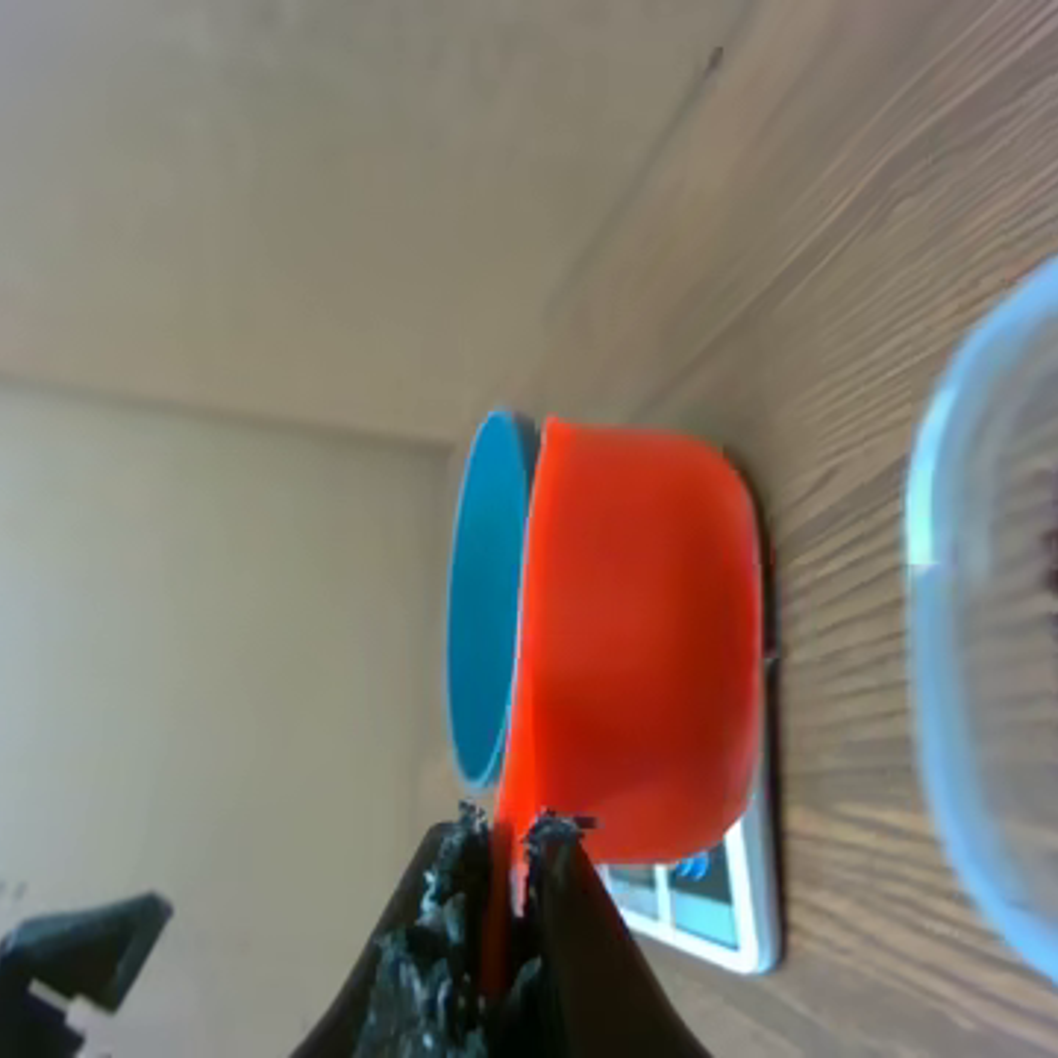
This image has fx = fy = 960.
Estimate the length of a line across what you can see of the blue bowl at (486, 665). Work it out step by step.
Actual span: about 16.8 cm
Opposite edges: (465, 779), (503, 410)
Span in the image = sqrt((503 - 465)^2 + (779 - 410)^2) = 371 px
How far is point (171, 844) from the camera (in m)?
1.119
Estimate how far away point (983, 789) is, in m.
0.167
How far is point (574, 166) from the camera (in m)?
0.615
